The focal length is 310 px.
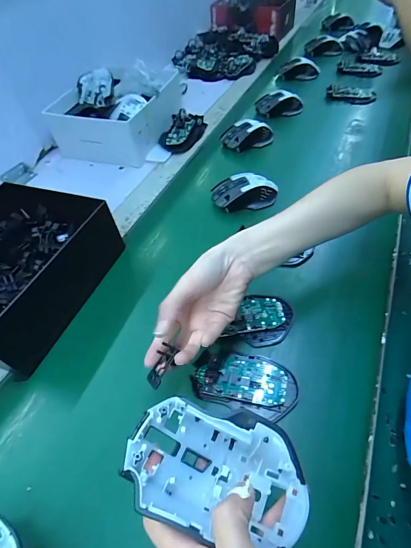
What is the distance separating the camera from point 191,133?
0.68 m

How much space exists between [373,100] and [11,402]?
91.5cm

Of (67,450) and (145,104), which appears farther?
(145,104)

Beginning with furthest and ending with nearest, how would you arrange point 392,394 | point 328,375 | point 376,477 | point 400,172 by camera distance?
point 328,375 → point 400,172 → point 392,394 → point 376,477

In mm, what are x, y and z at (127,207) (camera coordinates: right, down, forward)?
(-132, -110, 564)

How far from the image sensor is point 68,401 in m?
0.37

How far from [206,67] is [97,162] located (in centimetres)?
47.9

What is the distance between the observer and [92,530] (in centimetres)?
28.5

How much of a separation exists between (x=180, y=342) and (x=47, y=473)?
194mm

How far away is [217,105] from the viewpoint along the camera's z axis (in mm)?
790

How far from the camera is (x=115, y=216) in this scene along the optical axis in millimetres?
549

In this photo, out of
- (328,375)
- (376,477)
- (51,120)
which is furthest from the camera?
(51,120)

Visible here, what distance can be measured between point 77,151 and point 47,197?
0.25 m

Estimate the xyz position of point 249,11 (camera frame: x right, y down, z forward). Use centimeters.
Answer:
(15.0, -81.9, 105.6)

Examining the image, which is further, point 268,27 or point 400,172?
point 268,27

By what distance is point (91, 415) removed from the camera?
366 millimetres

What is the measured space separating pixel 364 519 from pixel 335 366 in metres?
0.17

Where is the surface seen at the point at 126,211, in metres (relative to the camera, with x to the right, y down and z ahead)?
(-0.133, -0.103, 0.561)

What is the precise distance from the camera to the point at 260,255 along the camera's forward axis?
0.32m

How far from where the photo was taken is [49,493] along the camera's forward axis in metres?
0.30

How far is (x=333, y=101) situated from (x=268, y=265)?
25.27 inches

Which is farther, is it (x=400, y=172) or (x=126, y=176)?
(x=126, y=176)

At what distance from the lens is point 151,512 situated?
164 millimetres
